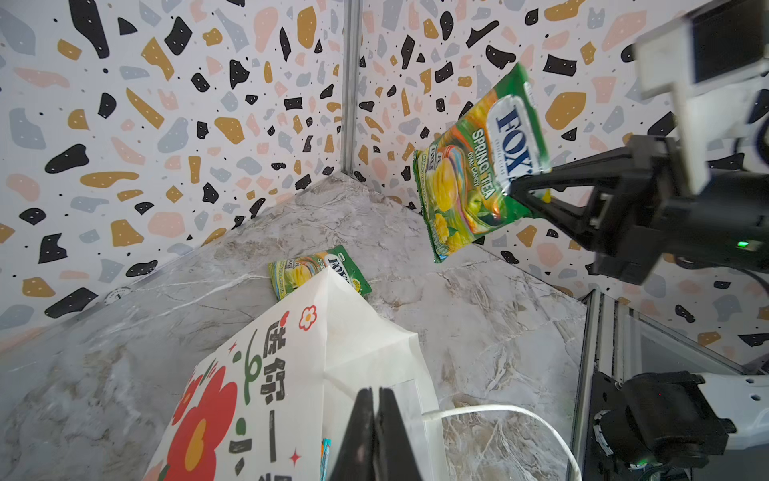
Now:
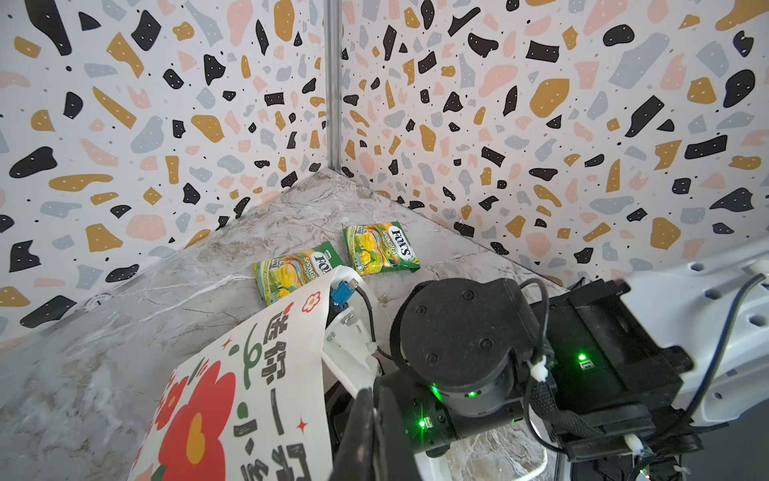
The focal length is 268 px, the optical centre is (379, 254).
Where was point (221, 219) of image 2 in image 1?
[237, 219]
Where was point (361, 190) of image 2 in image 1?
[373, 194]
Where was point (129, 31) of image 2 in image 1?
[162, 36]
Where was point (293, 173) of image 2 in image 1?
[307, 176]
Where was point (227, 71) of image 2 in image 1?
[251, 76]
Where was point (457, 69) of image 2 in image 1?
[473, 79]
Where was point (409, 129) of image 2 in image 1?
[423, 136]
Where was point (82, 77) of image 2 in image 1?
[117, 79]
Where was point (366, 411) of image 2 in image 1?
on the gripper
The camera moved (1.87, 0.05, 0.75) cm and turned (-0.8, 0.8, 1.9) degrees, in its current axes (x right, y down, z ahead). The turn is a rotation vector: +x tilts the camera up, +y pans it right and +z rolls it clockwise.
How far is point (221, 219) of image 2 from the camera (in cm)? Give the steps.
Match in image 1: (237, 219)
Lens distortion: small
Without the rotation = (237, 219) rotated by (0.8, -0.8, -1.9) degrees = (231, 220)
Disparity in x = 231 - 221 = 10 px
Pixels from centre = 231 - 379 = -148 px
Depth = (focal length * move right - pixels from centre * move ahead) / disparity = (268 * 1.87 - (-148) * 0.75) / 10 = (501.16 - (-111)) / 10 = 612.16 / 10 = 61.2 cm
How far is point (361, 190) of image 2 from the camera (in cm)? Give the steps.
Match in image 1: (373, 194)
Lens distortion: small
Without the rotation = (373, 194) rotated by (0.8, -0.8, -1.9) degrees = (367, 190)
Disparity in x = 367 - 361 = 6 px, too small to triangulate
Depth ~ 75.2 cm
